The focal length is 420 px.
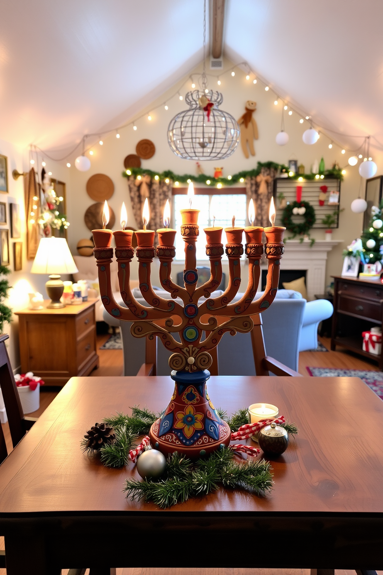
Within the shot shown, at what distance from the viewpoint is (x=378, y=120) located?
15.6 ft

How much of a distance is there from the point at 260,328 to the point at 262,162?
5.22 meters

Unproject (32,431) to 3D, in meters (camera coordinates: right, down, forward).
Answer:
(-0.43, 0.39, 1.12)

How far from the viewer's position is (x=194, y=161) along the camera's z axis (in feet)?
21.3

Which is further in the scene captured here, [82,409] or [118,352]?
[118,352]

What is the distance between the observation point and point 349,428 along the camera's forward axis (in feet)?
3.67

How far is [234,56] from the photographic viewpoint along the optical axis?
243 inches

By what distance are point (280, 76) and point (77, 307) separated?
13.3 feet

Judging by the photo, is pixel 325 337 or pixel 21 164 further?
pixel 325 337

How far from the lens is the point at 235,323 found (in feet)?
3.25

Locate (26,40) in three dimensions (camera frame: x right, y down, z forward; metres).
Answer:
(-1.16, -1.73, 2.92)

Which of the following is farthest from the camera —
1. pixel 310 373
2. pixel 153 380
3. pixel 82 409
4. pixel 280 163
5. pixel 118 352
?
pixel 280 163

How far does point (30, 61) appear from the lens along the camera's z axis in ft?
10.4

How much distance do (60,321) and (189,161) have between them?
3.92 metres

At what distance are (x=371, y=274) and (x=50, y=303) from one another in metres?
3.41

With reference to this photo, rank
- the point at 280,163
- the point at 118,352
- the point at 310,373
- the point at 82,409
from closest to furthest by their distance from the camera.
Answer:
the point at 82,409, the point at 310,373, the point at 118,352, the point at 280,163

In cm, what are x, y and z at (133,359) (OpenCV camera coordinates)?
(-43, 54, 311)

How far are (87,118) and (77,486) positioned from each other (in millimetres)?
5114

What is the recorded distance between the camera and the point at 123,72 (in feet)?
15.0

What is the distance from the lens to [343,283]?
4.93m

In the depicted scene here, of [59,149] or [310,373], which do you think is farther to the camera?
[59,149]

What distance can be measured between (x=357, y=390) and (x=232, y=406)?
1.51 ft

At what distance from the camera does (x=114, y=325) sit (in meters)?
3.95
